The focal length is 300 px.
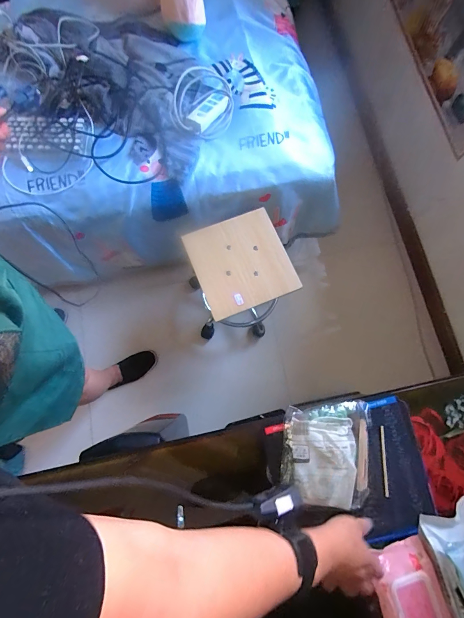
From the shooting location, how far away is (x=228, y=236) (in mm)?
956

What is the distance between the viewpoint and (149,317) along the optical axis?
129.1 centimetres

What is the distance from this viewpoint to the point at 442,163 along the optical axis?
1.184 meters

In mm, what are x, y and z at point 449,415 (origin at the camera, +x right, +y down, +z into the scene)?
(393, 194, 547)

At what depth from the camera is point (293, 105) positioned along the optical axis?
3.128 feet

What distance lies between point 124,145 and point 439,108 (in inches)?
45.92

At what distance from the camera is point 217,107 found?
92.0cm

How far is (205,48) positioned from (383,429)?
123.3 cm

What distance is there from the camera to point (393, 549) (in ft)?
1.563

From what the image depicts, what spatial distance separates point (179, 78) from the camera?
0.920 metres

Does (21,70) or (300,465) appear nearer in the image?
(300,465)

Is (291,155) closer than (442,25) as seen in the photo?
Yes

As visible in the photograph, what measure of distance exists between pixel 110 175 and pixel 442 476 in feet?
3.299

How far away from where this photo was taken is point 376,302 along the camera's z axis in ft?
5.810

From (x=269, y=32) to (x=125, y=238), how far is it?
2.898 ft

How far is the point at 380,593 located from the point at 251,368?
0.818m

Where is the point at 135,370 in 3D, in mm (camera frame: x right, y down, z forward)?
(-397, 253, 1245)

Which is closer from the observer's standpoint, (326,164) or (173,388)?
(326,164)

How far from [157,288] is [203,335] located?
0.933 feet

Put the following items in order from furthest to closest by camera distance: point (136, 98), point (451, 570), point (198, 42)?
point (198, 42)
point (136, 98)
point (451, 570)

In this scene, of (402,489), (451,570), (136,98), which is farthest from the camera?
(136,98)

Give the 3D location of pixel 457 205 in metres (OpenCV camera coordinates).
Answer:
(0.869, -0.399, 1.161)

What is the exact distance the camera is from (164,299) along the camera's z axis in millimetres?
1297
